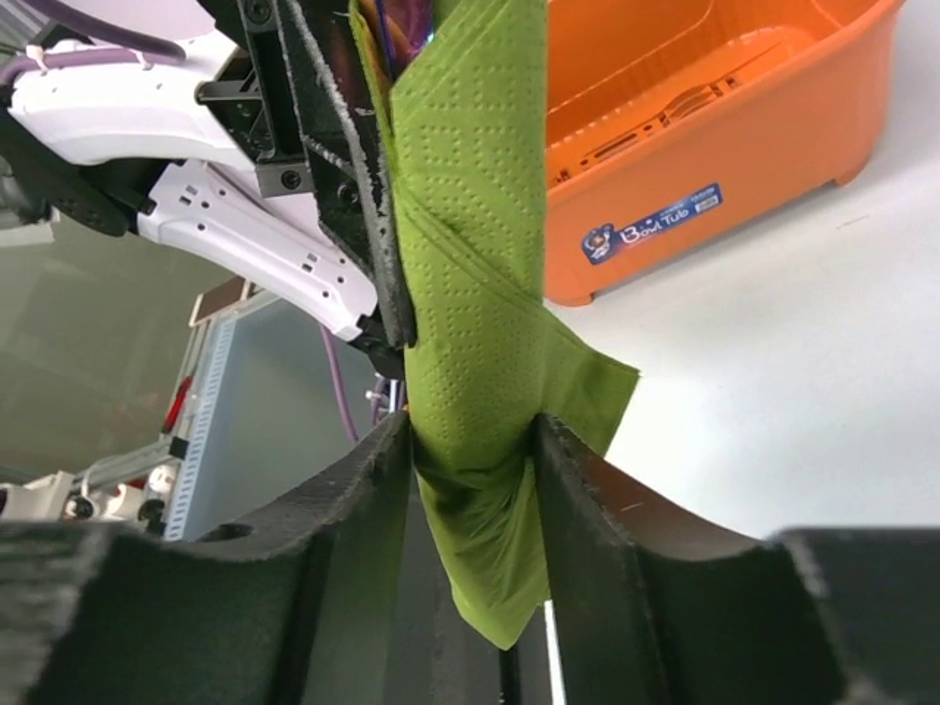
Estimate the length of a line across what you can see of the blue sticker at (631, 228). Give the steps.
Physical size ≈ 12.2 cm
Endpoints: (584, 252), (719, 187)
Size in pixels = √((719 - 584)² + (252 - 187)²) = 150 px
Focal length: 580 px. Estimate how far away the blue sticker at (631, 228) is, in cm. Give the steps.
Distance = focal length · physical size / size in pixels = 580 · 12.2 / 150 = 47.2 cm
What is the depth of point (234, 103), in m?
0.265
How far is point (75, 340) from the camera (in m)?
1.667
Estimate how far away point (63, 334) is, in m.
1.644
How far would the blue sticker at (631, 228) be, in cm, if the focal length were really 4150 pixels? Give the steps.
Distance = focal length · physical size / size in pixels = 4150 · 12.2 / 150 = 337.5 cm
